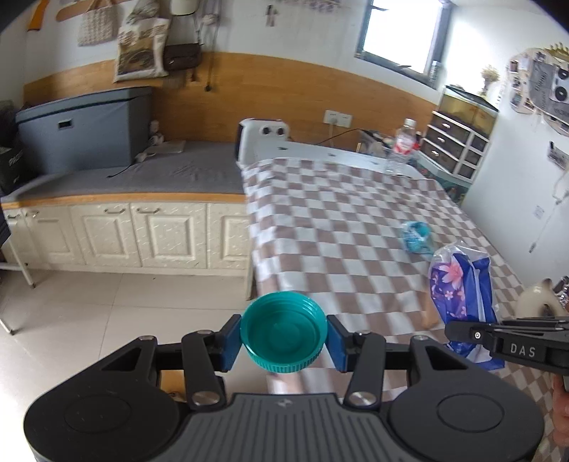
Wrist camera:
From the lens, point (141, 107) is about 1.00 metres away.
Seen from the camera, point (126, 151) lies at a depth of 0.99 metres.
The picture puts point (493, 124) at a depth of 0.95 metres.
